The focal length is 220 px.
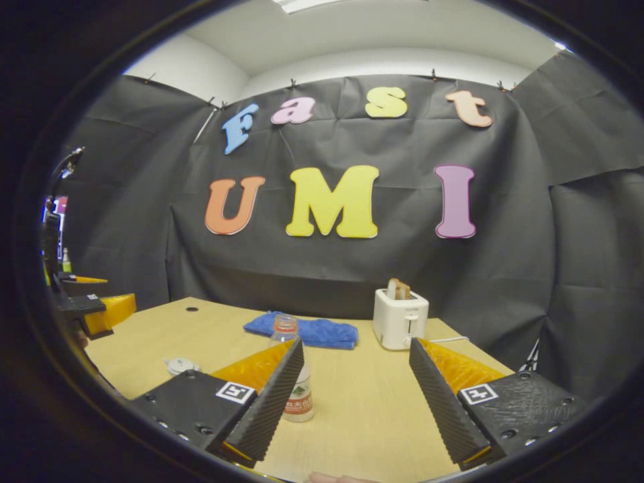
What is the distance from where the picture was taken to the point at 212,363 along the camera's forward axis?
15.56 inches

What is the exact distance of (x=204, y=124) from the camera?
1.24 metres

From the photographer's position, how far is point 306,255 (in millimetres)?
822

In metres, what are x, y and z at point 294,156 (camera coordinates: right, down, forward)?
(-0.138, -0.439, 0.919)

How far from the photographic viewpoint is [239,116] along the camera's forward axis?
3.762 ft

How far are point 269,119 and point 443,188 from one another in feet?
3.39

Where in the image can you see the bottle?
[299,404]

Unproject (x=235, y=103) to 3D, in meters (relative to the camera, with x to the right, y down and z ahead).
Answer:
(-0.728, -1.172, 1.217)

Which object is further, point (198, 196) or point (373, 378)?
point (198, 196)

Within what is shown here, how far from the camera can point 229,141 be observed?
1.11 meters

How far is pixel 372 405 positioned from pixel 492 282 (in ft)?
2.05

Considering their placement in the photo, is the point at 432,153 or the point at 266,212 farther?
the point at 266,212

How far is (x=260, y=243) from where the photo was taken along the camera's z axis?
2.929 feet

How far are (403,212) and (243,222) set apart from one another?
68.6 centimetres

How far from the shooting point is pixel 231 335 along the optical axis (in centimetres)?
58.4

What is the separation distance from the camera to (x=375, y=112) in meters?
0.85

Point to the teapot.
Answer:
[180, 366]

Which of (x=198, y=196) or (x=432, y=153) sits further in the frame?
(x=198, y=196)

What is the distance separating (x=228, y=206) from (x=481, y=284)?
115.9cm
